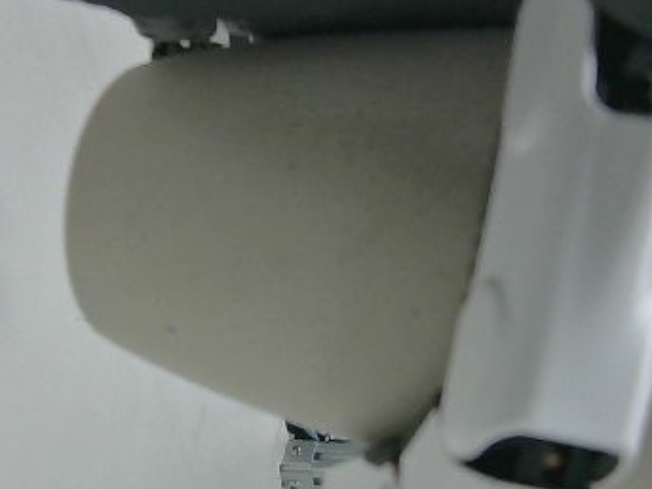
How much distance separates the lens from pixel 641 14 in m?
0.073

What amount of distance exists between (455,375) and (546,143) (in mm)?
24

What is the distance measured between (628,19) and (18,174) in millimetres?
320

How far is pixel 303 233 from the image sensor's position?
108 mm

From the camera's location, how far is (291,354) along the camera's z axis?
0.111m

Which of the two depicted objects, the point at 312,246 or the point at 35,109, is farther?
the point at 35,109

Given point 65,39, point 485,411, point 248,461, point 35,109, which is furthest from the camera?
point 248,461

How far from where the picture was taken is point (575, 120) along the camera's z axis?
0.251 ft

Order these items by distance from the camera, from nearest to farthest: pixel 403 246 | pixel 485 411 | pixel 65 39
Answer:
pixel 485 411, pixel 403 246, pixel 65 39

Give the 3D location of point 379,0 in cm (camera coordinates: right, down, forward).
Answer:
(0.6, -2.6, 9.5)

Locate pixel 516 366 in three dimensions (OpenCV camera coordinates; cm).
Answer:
(1.7, 1.1, 8.0)

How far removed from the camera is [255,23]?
0.102 metres

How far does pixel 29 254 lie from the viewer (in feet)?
1.185

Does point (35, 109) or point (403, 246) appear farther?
point (35, 109)

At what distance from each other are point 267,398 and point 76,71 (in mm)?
322

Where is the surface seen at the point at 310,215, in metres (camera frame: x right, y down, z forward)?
(-0.002, -0.003, 0.107)

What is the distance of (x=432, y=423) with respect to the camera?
0.093 metres

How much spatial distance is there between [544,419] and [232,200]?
5.0cm

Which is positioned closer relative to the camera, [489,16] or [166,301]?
[489,16]

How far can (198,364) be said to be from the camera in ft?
0.403

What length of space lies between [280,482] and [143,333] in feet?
1.907

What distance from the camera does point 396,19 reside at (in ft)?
0.334
